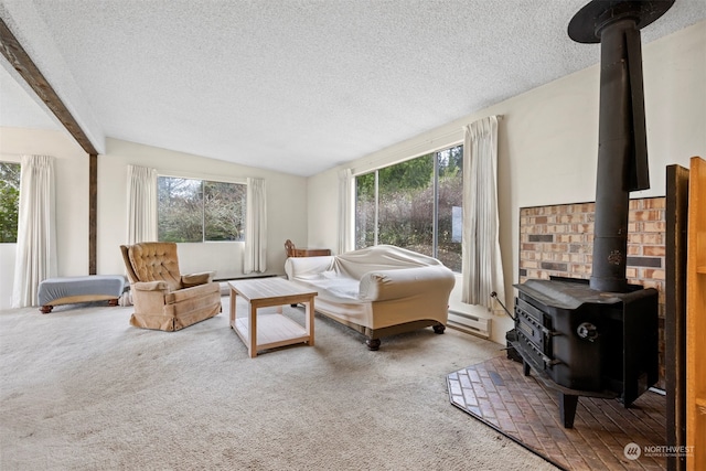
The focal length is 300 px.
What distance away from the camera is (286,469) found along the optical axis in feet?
4.22

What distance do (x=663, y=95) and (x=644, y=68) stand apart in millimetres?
225

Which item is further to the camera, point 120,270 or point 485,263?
point 120,270

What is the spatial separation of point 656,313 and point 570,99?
1.58m

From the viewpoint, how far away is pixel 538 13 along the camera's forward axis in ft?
5.59

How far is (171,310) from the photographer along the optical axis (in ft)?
10.2

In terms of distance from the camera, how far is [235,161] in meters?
5.64

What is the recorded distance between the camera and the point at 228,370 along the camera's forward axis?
223cm

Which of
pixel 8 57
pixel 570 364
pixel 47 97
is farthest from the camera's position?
pixel 47 97

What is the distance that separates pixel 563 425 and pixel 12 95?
578 cm

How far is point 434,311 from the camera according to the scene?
9.48 feet

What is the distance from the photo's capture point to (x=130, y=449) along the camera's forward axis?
1401mm

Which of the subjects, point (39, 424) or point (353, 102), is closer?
point (39, 424)

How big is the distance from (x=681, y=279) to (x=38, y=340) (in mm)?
4657

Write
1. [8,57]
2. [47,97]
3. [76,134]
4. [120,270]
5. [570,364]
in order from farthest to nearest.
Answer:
[120,270]
[76,134]
[47,97]
[8,57]
[570,364]

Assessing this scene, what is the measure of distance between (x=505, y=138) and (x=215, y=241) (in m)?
5.02

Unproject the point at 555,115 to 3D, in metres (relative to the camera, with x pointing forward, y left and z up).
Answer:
(2.35, -1.59, 0.95)

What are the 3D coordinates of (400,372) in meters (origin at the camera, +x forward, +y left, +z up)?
(2.18, -0.35, -1.00)

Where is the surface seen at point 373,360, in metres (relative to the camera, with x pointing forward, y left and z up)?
(2.40, -0.16, -1.00)

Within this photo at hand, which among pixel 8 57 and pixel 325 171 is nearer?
pixel 8 57

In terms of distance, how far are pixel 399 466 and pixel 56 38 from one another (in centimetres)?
373

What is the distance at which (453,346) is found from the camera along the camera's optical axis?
2.66m

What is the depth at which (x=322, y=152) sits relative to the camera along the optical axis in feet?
15.4
